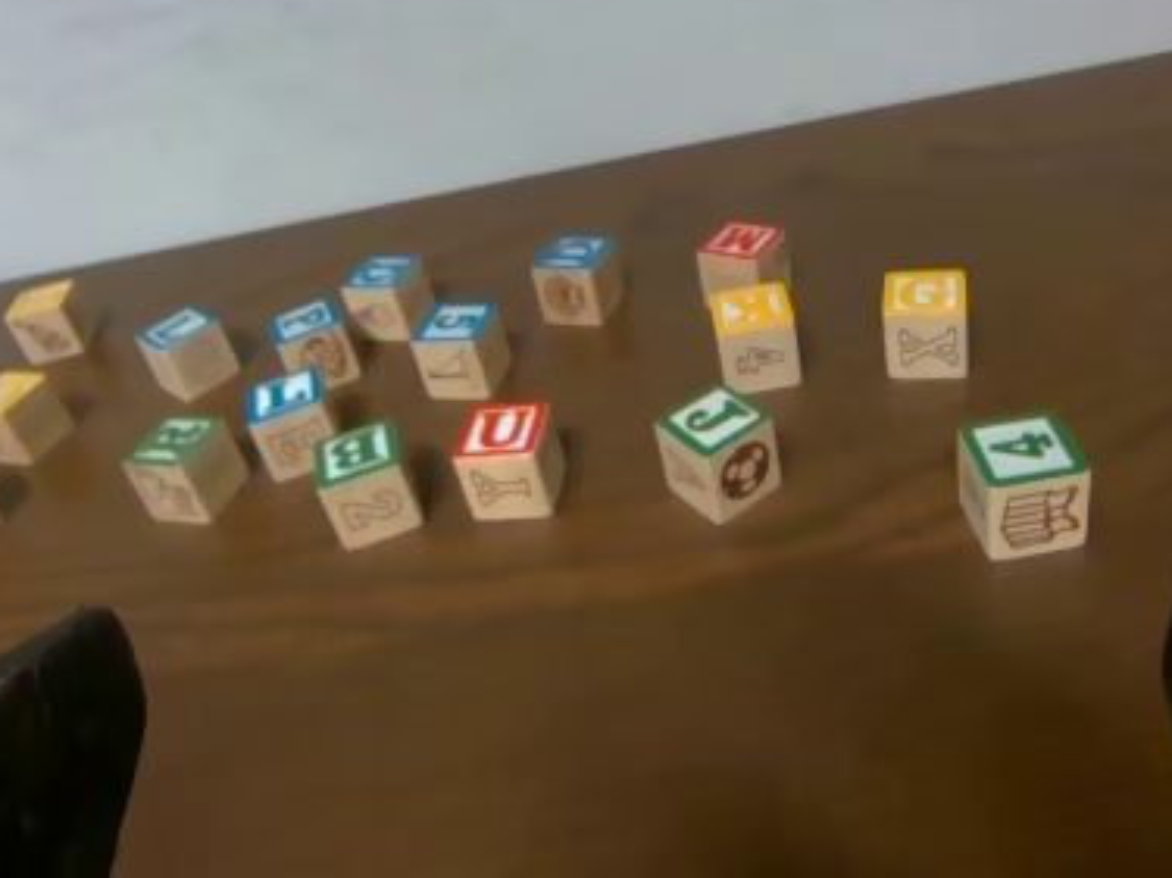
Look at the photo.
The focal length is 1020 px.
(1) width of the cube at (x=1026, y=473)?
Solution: Probably around 3.8 cm.
